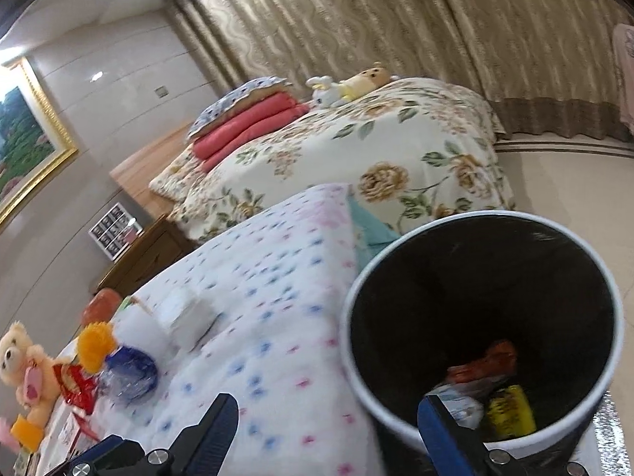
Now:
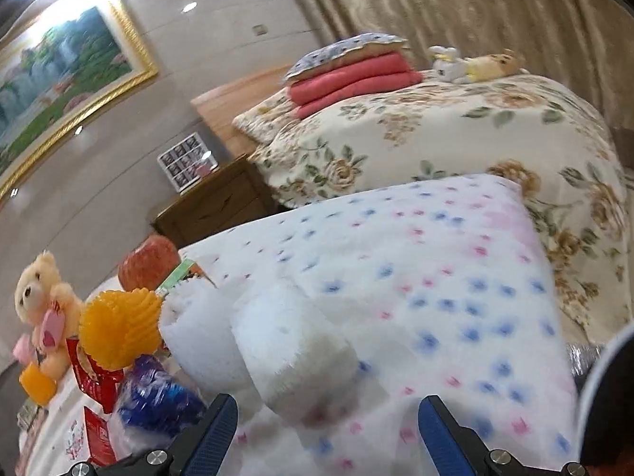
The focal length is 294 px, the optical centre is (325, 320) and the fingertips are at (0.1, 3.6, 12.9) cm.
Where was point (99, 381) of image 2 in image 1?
[82, 392]
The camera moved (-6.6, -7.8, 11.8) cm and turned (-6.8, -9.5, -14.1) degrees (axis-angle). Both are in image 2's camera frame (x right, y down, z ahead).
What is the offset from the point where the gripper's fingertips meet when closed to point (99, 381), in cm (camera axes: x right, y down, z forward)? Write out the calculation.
In image 1: (82, 392)
Lens distortion: too large to triangulate
Estimated depth ≈ 22.1 cm
Right of the camera ≈ -22.3 cm
Down from the camera ≈ 6.0 cm
From the fingertips = (right, down, depth) - fingertips = (-22.3, 6.0, 22.1) - (0.1, 3.6, 12.9) = (-22.4, 2.4, 9.2) cm
Would the fingertips close on that exact spot? no
